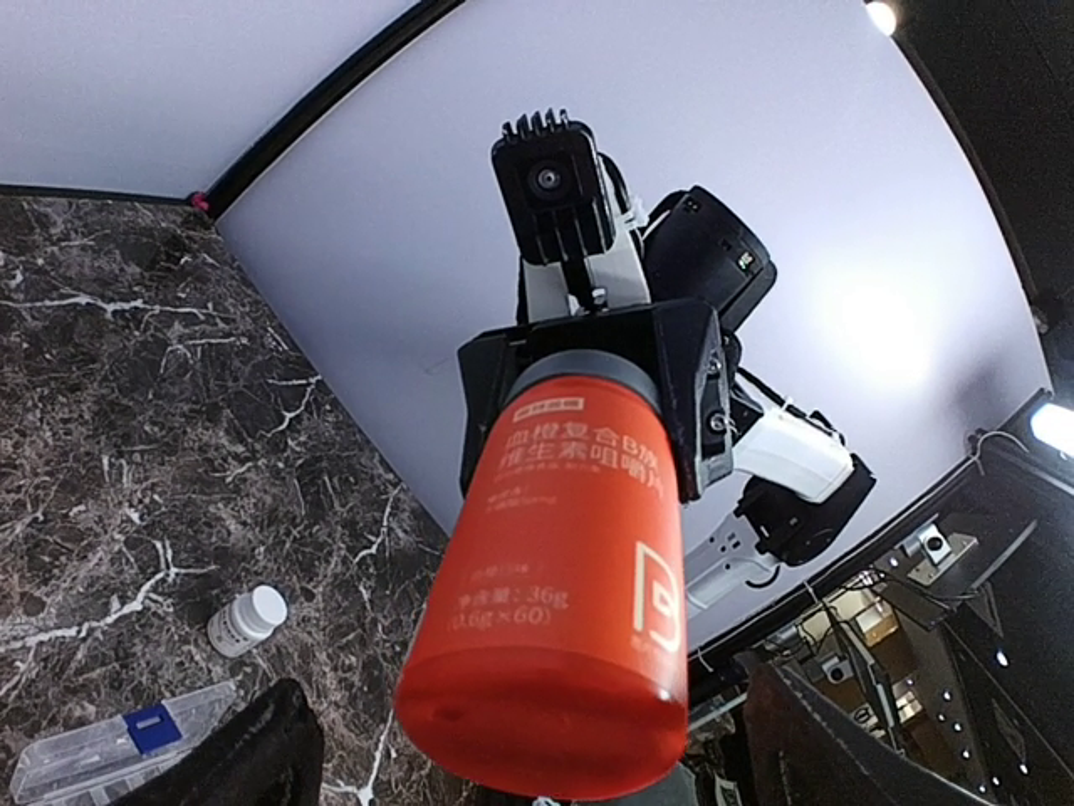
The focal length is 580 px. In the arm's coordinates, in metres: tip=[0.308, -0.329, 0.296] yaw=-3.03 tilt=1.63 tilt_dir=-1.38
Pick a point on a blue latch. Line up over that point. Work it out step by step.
Blue latch: pixel (151, 726)
Spot straight below the gripper: (536, 711)
Gap right in the image ≈ -0.016 m
Gap up in the image ≈ 0.066 m (as if seen from straight overhead; perspective puts the point's pixel below the landing spot)
Image right, in the arm's axes = (cos(yaw), sin(yaw)) = (cos(-3.03), sin(-3.03)) = (-0.994, -0.111)
Image up, in the arm's axes = (-sin(yaw), cos(yaw)) = (0.111, -0.994)
Move = gap right · image right + gap up · image up = -0.016 · (-0.994, -0.111) + 0.066 · (0.111, -0.994) = (0.023, -0.064) m
New position = tip + move = (0.308, -0.329) + (0.023, -0.064) = (0.331, -0.393) m
Distance to move = √(0.023² + (-0.064)²) = 0.068 m
Lined up to begin with (within 0.02 m)? 0.068 ≥ 0.02, so no
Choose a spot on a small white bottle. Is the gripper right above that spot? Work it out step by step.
Small white bottle: pixel (240, 625)
Spot straight below the gripper: (536, 711)
Gap right in the image ≈ 0.003 m
Gap up in the image ≈ 0.193 m
Image right, in the arm's axes = (cos(yaw), sin(yaw)) = (cos(-3.03), sin(-3.03)) = (-0.994, -0.111)
Image up, in the arm's axes = (-sin(yaw), cos(yaw)) = (0.111, -0.994)
Move = gap right · image right + gap up · image up = 0.003 · (-0.994, -0.111) + 0.193 · (0.111, -0.994) = (0.018, -0.192) m
New position = tip + move = (0.308, -0.329) + (0.018, -0.192) = (0.326, -0.521) m
Distance to move = √(0.018² + (-0.192)²) = 0.193 m
Lined up (within 0.02 m)? 0.193 ≥ 0.02, so no
